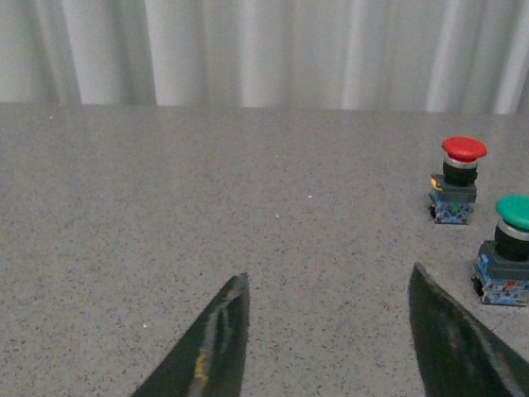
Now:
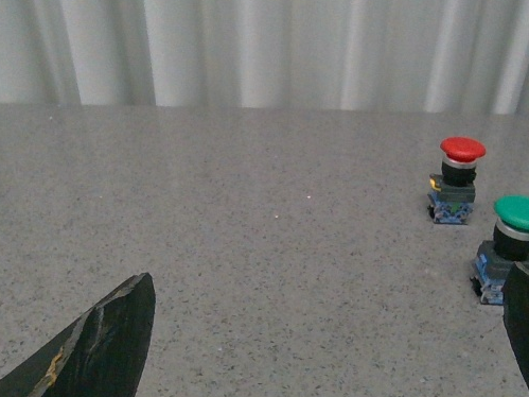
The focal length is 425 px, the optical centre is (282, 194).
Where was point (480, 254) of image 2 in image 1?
[482, 254]
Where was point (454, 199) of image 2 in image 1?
[455, 198]
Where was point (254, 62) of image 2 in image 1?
[255, 61]
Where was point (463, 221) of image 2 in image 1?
[464, 221]
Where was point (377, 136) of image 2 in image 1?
[378, 136]
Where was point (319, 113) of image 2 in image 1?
[320, 112]
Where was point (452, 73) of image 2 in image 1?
[453, 73]
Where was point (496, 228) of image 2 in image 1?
[498, 228]
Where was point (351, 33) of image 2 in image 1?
[352, 33]
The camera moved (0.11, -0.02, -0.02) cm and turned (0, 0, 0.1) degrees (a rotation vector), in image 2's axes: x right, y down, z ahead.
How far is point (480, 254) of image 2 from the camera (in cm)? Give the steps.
Same point in image 1: (482, 254)
Lens distortion: small
Corrected for the turn = (482, 254) rotated by (0, 0, -0.1) degrees = (482, 254)
Parallax in x = 482 - 480 = 2 px, too small to triangulate
Estimated depth: about 31.2 cm
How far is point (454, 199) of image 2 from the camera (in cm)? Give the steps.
Same point in image 1: (455, 198)
Lens distortion: small
Corrected for the turn = (455, 198) rotated by (0, 0, -0.1) degrees = (455, 198)
Parallax in x = 455 - 454 = 1 px, too small to triangulate
Estimated depth: about 38.5 cm
